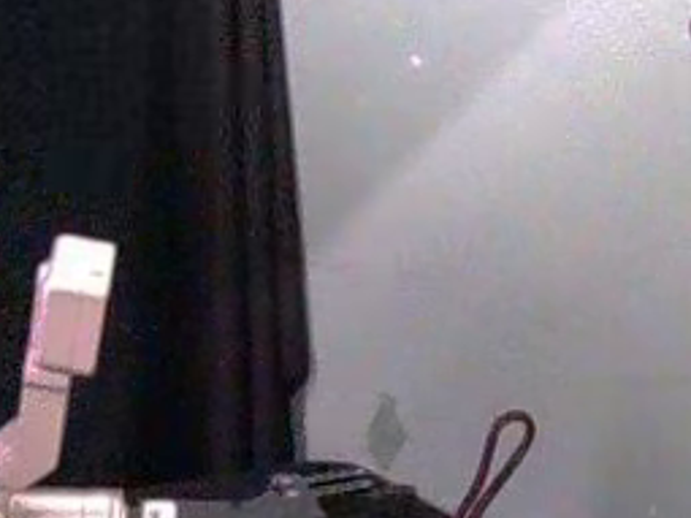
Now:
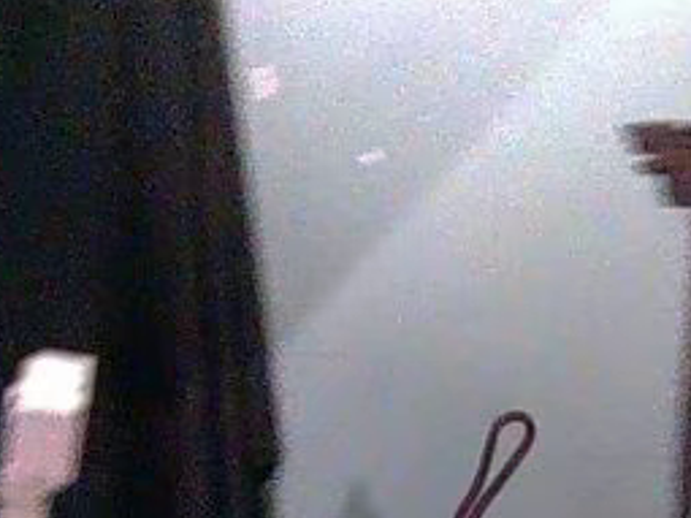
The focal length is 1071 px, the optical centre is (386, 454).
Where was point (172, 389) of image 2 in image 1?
[206, 291]
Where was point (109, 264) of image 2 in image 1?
[146, 160]
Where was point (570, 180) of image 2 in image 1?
[626, 79]
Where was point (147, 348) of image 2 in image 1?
[182, 249]
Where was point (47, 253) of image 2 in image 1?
[82, 146]
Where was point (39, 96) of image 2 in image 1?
out of view
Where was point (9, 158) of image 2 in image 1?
[45, 45]
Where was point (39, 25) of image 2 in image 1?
out of view
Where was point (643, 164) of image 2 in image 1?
out of view
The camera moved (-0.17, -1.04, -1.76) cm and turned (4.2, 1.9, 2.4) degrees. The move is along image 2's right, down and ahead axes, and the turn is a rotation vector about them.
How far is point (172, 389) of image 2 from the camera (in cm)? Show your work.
In image 1: (206, 291)
Lens distortion: small
Without the rotation = (206, 291) rotated by (-4.2, -1.9, -2.4) degrees = (166, 378)
Disparity in y = 378 - 389 = -11 px
Pixels from centre = 378 - 454 = -76 px
Depth = (focal length * move down - pixels from centre * move ahead) / disparity = (1071 * (-1.04) - (-76) * (-1.76)) / (-11) = (-1113.84 - 133.76) / (-11) = -1247.6 / (-11) = 113.4 cm
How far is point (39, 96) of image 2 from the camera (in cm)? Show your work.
In image 1: out of view, so can't triangulate
Estimated depth ~ 101.6 cm
